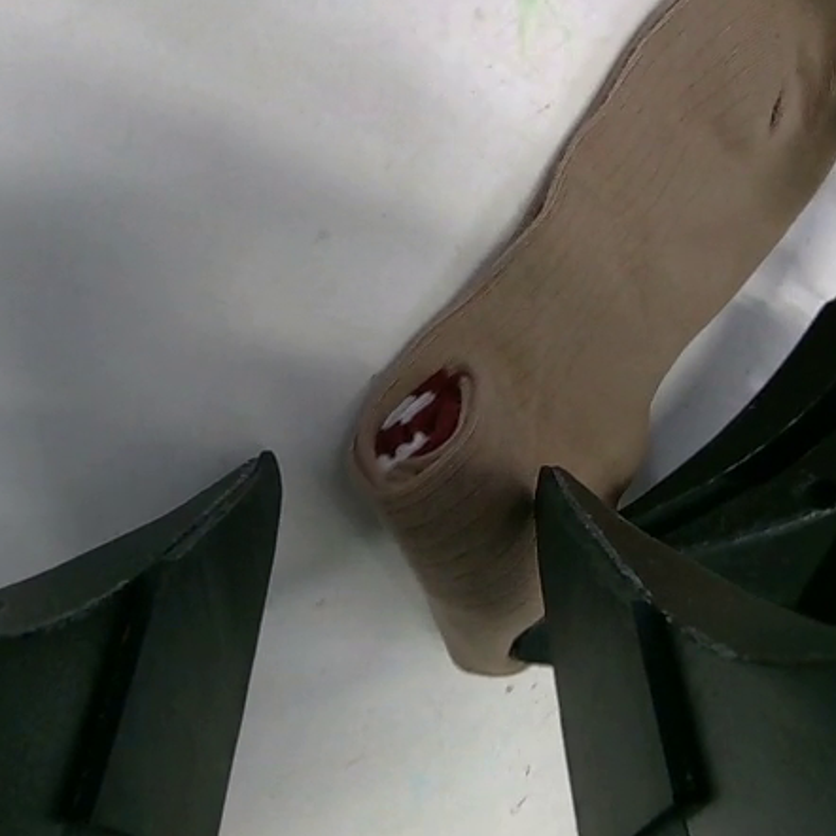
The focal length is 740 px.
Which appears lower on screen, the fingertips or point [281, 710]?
point [281, 710]
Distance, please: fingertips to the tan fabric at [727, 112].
134 mm
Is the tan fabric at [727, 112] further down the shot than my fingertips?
no
